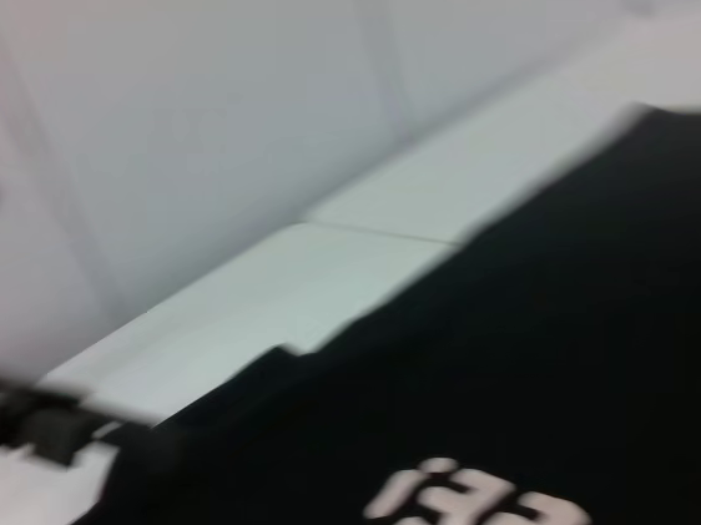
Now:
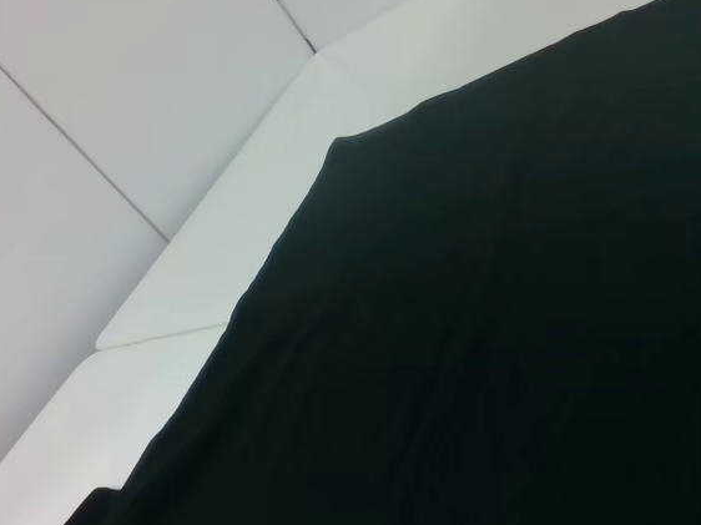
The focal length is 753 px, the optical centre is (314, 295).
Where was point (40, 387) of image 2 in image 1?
[241, 235]
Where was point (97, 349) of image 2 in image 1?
[306, 221]
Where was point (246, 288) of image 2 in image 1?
[483, 216]
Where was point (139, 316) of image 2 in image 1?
[355, 205]
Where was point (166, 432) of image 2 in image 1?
[366, 319]
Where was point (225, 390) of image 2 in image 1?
[438, 304]
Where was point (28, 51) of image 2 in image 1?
out of view
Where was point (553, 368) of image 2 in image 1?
out of view
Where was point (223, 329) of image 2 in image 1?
[446, 247]
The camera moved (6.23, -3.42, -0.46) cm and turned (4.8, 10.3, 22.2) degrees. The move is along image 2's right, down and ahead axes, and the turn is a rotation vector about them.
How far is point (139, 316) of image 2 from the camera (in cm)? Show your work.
In image 1: (355, 205)
Lens distortion: small
With the camera's turn undone = (355, 205) rotated by (-4.8, -10.3, -22.2) degrees = (197, 284)
Disparity in x = 197 - 139 = 58 px
Pixels from centre = 197 - 314 = -117 px
Depth = (focal length × move right - pixels from centre × move ahead) / disparity = (753 × 6.23 - (-117) × (-0.46)) / 58 = (4691.19 - 53.82) / 58 = 4637.37 / 58 = 80.0 cm
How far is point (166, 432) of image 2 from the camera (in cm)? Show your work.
In image 1: (366, 319)
Lens distortion: small
With the camera's turn undone = (366, 319) rotated by (-4.8, -10.3, -22.2) degrees = (251, 386)
Disparity in x = 251 - 166 = 85 px
Pixels from centre = 251 - 314 = -63 px
Depth = (focal length × move right - pixels from centre × move ahead) / disparity = (753 × 6.23 - (-63) × (-0.46)) / 85 = (4691.19 - 28.98) / 85 = 4662.21 / 85 = 54.8 cm
